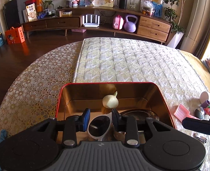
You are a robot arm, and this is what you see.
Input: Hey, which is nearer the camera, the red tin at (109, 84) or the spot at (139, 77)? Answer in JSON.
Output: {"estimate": "red tin at (109, 84)"}
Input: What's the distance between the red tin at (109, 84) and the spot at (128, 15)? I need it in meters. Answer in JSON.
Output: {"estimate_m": 1.516}
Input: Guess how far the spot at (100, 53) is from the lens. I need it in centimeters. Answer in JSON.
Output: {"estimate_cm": 35.7}
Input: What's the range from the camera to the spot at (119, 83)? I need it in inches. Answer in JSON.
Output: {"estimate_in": 7.6}
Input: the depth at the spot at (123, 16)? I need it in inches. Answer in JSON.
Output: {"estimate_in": 52.7}
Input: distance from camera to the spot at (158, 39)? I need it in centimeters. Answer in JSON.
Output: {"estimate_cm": 139.7}
